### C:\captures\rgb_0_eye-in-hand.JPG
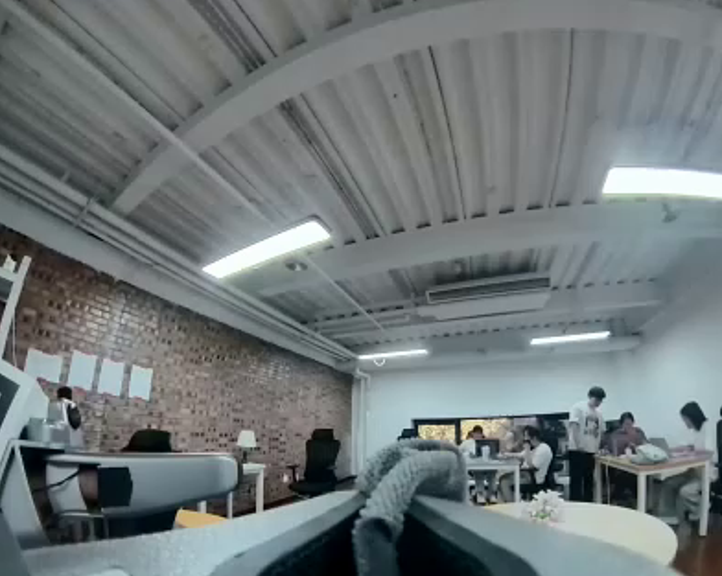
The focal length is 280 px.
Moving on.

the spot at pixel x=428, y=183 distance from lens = 2.16 meters
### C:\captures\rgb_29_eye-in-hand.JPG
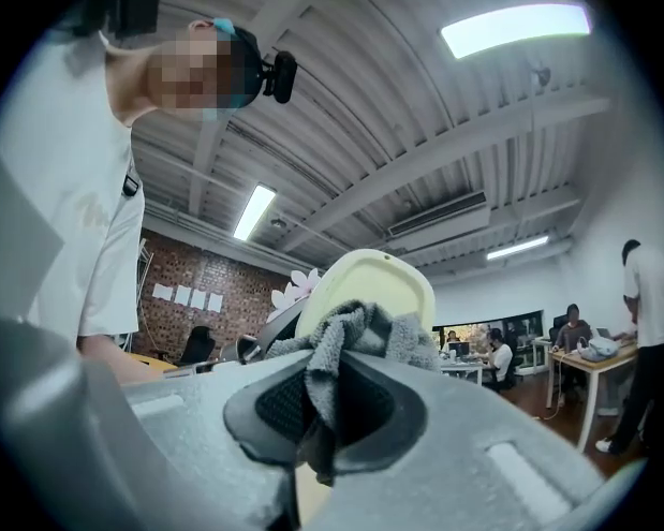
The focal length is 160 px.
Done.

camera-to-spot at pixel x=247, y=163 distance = 1.68 meters
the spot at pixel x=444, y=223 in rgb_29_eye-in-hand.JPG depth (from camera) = 1.99 meters
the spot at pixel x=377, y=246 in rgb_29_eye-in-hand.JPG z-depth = 3.06 meters
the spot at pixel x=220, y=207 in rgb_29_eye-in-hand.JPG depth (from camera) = 2.34 meters
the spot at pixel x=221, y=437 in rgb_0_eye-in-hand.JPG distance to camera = 2.80 meters
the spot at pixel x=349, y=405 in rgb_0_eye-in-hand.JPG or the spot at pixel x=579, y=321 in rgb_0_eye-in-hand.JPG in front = the spot at pixel x=579, y=321 in rgb_0_eye-in-hand.JPG
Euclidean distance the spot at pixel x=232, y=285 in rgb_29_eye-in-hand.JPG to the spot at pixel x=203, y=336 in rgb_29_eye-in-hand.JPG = 1.28 meters
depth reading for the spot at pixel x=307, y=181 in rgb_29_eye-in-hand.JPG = 1.99 meters
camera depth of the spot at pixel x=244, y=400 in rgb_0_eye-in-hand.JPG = 3.28 meters
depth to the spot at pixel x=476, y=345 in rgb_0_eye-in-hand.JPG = 4.91 meters
